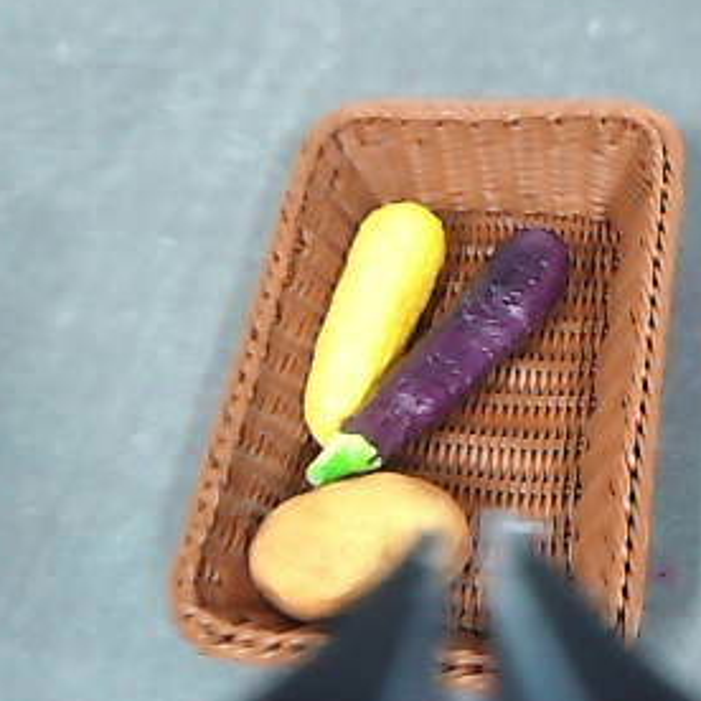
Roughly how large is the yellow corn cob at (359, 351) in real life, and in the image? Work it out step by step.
True size: about 12.9 cm
Edge pixels: (324, 445), (415, 203)
Size in the image = sqrt((415 - 324)^2 + (445 - 203)^2) = 259 px
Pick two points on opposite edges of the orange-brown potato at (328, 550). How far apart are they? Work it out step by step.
True size: about 8.9 cm
Edge pixels: (253, 577), (460, 505)
Size in the image = sqrt((460 - 253)^2 + (577 - 505)^2) = 219 px
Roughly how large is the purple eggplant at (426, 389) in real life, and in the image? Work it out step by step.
True size: about 14.9 cm
Edge pixels: (350, 474), (560, 240)
Size in the image = sqrt((560 - 350)^2 + (474 - 240)^2) = 314 px
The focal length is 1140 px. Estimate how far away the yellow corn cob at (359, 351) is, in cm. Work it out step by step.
Distance from the camera = focal length * true size / size in the image = 1140 * 12.9 / 259 = 56.8 cm
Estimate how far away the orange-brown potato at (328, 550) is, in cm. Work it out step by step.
Distance from the camera = focal length * true size / size in the image = 1140 * 8.9 / 219 = 46.3 cm
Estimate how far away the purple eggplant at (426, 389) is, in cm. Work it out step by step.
Distance from the camera = focal length * true size / size in the image = 1140 * 14.9 / 314 = 54.1 cm
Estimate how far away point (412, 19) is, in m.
0.707
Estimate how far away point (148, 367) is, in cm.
60.5
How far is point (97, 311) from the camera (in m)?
0.629
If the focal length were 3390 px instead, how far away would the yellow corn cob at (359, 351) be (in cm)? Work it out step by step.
Distance from the camera = focal length * true size / size in the image = 3390 * 12.9 / 259 = 168.8 cm
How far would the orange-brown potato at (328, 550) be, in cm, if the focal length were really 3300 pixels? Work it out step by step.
Distance from the camera = focal length * true size / size in the image = 3300 * 8.9 / 219 = 134.1 cm
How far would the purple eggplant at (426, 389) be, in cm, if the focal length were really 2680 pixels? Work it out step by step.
Distance from the camera = focal length * true size / size in the image = 2680 * 14.9 / 314 = 127.2 cm
